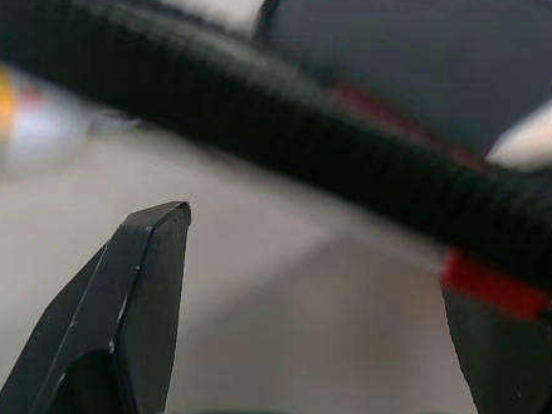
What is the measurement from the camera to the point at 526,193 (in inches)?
2.71

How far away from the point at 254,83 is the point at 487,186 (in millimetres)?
34

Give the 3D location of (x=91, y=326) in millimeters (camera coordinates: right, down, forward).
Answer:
(-24, 15, 65)

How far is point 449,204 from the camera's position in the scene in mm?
68

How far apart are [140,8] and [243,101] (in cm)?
1.7

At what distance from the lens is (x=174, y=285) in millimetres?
92

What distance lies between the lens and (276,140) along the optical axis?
6.4cm

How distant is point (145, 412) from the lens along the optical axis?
0.235 ft

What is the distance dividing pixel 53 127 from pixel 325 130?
0.457 ft

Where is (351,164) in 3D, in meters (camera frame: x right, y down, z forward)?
(0.010, -0.006, 0.066)

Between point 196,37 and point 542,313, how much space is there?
0.07m

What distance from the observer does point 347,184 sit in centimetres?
6.7

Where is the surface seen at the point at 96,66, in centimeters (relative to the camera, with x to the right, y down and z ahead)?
(-2.2, -1.8, 6.1)

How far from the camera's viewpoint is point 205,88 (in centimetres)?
6.2

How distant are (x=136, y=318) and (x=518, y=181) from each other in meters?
0.06

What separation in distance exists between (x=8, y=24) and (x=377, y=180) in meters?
0.05

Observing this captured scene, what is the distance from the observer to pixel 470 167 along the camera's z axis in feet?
0.22

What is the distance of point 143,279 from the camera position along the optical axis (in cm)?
7.3
